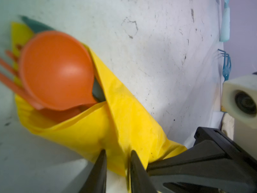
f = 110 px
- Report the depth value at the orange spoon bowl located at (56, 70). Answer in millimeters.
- About 57 mm from the camera.
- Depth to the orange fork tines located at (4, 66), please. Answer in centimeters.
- 5.4 cm from the camera.
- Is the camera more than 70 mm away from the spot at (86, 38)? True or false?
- True
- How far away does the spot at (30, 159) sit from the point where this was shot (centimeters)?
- Somewhere near 6.3 cm.
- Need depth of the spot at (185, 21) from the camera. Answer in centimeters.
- It's roughly 22.4 cm from the lens.
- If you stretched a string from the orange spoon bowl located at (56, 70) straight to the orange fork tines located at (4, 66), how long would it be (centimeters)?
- Straight line: 2.9 cm.
